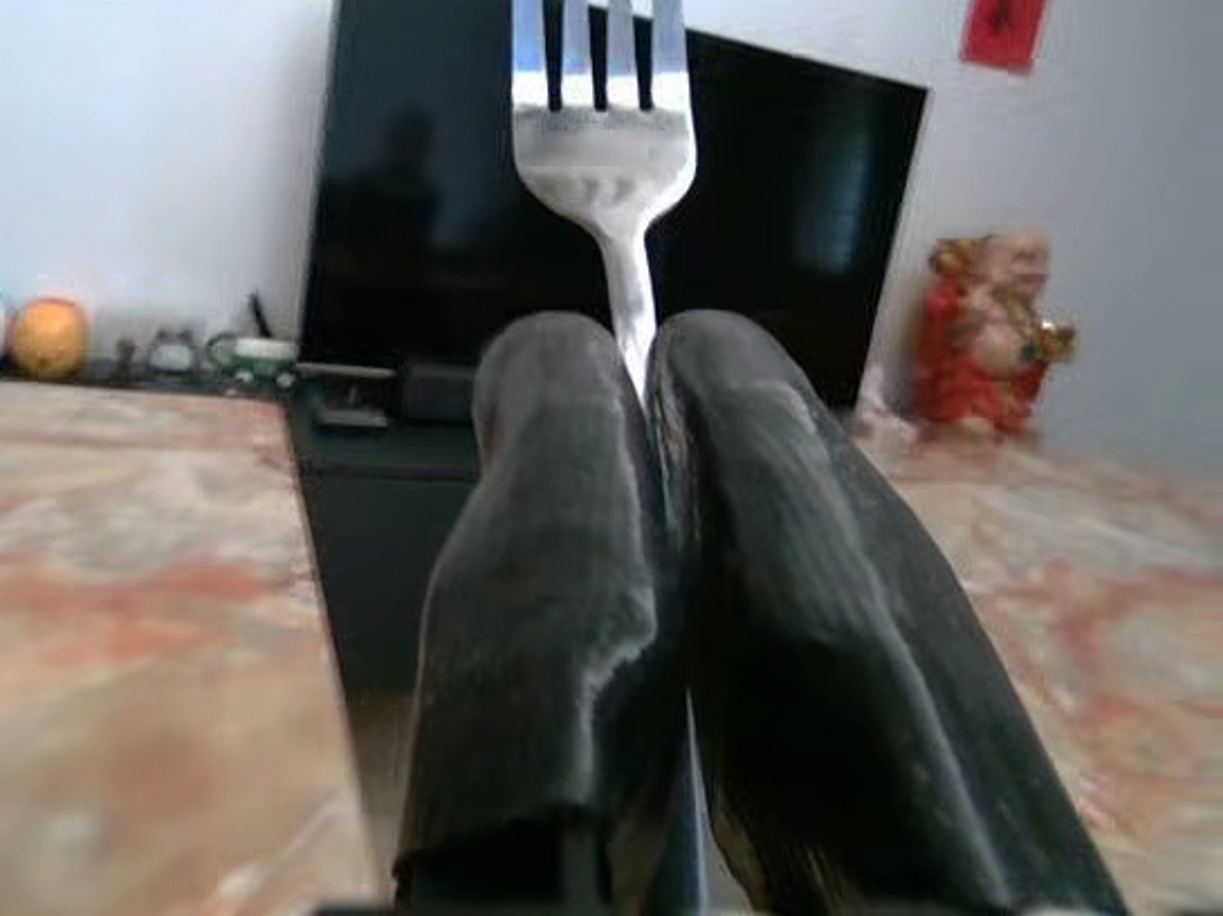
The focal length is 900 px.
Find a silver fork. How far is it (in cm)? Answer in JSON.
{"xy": [611, 169], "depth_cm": 12.1}
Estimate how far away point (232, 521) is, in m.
0.51
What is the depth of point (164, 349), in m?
1.38
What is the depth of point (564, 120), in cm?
12.4
